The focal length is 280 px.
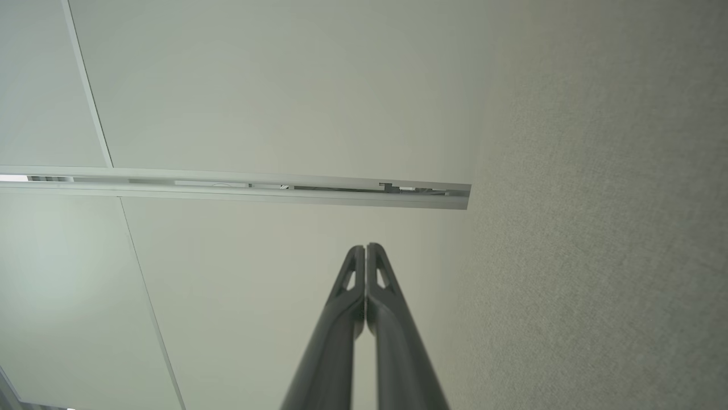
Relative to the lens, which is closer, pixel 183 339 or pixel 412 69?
pixel 412 69

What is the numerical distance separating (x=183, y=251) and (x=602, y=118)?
79.7cm

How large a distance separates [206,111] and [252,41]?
175 millimetres

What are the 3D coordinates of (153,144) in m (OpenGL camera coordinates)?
(-0.472, 0.134, -0.631)

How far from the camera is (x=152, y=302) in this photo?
0.722 m

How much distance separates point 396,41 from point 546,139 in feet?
1.403

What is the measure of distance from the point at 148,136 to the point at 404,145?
573 mm

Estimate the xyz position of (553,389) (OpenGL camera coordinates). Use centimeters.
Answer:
(14.0, -13.5, -20.0)

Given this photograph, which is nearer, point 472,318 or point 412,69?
point 472,318

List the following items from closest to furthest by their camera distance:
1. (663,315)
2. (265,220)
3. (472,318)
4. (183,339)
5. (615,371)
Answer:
(663,315) < (615,371) < (472,318) < (265,220) < (183,339)

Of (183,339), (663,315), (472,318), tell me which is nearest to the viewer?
(663,315)

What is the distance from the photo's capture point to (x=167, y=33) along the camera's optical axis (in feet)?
1.841

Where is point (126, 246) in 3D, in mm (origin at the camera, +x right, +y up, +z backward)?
(-578, -104, -680)

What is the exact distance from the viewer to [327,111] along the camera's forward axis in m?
0.589

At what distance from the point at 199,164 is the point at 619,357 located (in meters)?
0.732

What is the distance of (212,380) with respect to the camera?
2.594 ft

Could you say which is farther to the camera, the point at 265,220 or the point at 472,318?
the point at 265,220

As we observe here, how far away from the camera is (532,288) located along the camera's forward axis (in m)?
0.235

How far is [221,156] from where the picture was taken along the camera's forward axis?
2.075ft

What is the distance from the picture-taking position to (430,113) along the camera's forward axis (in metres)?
0.588

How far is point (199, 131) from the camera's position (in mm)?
615

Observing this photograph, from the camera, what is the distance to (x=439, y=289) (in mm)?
742

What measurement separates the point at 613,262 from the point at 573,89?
117 mm
